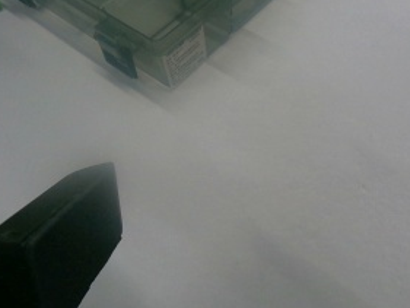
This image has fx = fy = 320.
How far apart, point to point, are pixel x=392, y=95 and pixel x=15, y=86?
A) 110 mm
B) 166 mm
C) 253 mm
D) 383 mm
C
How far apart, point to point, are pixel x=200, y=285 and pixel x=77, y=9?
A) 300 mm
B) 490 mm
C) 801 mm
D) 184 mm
D
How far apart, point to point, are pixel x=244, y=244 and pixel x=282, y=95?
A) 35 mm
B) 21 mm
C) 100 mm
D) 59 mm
C
